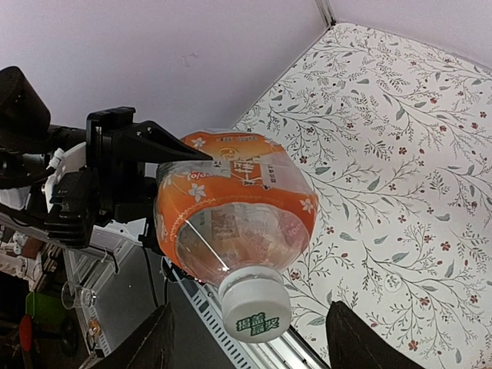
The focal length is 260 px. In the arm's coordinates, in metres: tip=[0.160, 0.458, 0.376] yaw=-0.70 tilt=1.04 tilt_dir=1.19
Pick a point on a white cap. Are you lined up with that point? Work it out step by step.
White cap: at (254, 295)
Spot straight below the gripper: (257, 316)
Error right in the image ≈ 0.001 m
Error up in the image ≈ 0.008 m
Image right, in the arm's axes = (cos(yaw), sin(yaw)) = (cos(-0.70), sin(-0.70)) = (0.765, -0.644)
Image up, in the arm's axes = (-sin(yaw), cos(yaw)) = (0.644, 0.765)
Move = error right × image right + error up × image up = 0.001 × (0.765, -0.644) + 0.008 × (0.644, 0.765) = (0.006, 0.005) m
Goal = tip + move = (0.160, 0.458) + (0.006, 0.005) = (0.166, 0.463) m
Distance to move = √(0.006² + 0.005²) = 0.008 m
Lined up (within 0.02 m)? 0.008 < 0.02, so yes
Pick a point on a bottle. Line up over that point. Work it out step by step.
Bottle: at (236, 213)
Spot straight below the gripper: (257, 316)
Error right in the image ≈ -0.013 m
Error up in the image ≈ 0.052 m
Image right, in the arm's axes = (cos(yaw), sin(yaw)) = (cos(-0.70), sin(-0.70)) = (0.765, -0.644)
Image up, in the arm's axes = (-sin(yaw), cos(yaw)) = (0.644, 0.765)
Move = error right × image right + error up × image up = -0.013 × (0.765, -0.644) + 0.052 × (0.644, 0.765) = (0.024, 0.048) m
Goal = tip + move = (0.160, 0.458) + (0.024, 0.048) = (0.184, 0.506) m
Distance to move = √(0.024² + 0.048²) = 0.054 m
Already lined up (within 0.02 m)? 0.054 ≥ 0.02, so no
